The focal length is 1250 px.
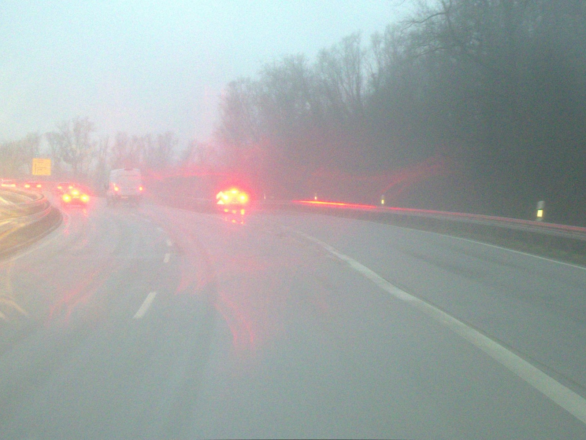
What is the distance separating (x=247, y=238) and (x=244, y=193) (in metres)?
2.69

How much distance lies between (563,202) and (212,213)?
42.3 m

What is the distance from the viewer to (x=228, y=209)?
7400cm

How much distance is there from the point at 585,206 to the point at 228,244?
4241 centimetres

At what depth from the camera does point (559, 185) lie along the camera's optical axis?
33.7m

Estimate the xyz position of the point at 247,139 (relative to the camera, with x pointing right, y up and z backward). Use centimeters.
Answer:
(-271, 472, -7400)

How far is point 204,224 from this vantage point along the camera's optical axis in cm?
7389

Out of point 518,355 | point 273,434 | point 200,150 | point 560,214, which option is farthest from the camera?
point 200,150

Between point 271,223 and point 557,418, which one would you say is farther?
point 271,223

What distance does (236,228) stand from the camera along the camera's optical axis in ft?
243

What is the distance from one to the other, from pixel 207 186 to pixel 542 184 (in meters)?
42.0

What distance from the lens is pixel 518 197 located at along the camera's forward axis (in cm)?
3380

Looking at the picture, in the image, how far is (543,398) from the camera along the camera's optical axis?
31.5 ft

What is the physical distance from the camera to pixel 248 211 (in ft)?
243

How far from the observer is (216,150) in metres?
73.8

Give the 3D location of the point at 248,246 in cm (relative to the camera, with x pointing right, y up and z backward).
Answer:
(-265, -158, -7412)

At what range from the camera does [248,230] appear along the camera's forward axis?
74.3 meters

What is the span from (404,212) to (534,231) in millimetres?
27553

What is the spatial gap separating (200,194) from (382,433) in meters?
66.1

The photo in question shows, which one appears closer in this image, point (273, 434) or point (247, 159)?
point (273, 434)

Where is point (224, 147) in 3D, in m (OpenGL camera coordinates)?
(-4.05, 4.26, -73.92)

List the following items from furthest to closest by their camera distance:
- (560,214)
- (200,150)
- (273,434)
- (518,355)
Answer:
(200,150) > (560,214) > (518,355) > (273,434)

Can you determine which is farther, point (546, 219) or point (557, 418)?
point (546, 219)
